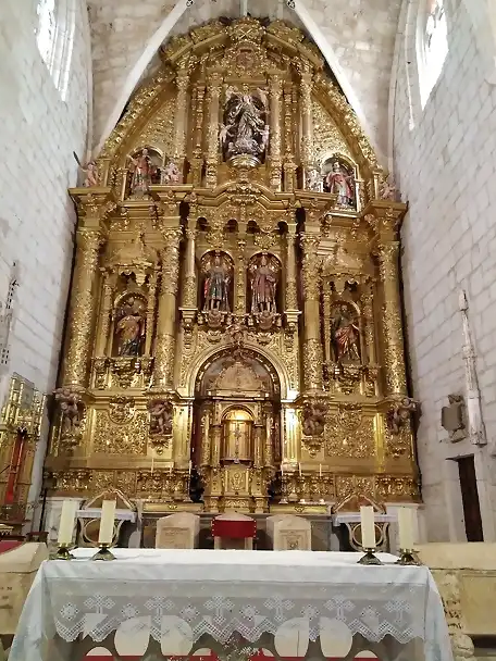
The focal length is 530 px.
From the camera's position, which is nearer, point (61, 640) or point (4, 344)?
point (61, 640)

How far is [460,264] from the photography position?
8571 millimetres

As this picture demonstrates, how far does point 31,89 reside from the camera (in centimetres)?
919

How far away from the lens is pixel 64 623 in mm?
2881

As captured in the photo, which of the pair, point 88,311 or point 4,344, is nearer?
point 4,344

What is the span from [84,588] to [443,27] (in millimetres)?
11536

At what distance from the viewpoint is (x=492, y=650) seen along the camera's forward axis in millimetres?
4155

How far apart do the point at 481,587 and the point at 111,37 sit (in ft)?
44.7

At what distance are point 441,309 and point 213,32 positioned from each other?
372 inches

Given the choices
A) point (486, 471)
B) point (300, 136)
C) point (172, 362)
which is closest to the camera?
point (486, 471)

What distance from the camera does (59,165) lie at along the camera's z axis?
10826 mm

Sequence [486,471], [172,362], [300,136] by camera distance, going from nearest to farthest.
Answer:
[486,471], [172,362], [300,136]

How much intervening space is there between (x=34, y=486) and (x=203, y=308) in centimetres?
483

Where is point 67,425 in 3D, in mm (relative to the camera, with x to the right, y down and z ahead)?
(-3469, 1836, 10181)

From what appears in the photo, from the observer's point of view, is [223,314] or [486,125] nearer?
[486,125]

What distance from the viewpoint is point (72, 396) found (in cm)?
997

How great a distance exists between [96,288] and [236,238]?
131 inches

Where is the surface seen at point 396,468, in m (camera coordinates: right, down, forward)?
(2.90, 2.69, 10.31)

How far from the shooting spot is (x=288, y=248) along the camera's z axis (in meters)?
11.9

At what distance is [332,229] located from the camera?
12348 mm

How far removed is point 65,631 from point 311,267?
957cm

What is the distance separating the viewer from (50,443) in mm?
10139

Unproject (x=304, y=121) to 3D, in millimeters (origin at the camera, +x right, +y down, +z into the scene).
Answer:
(1384, -5169, 13106)
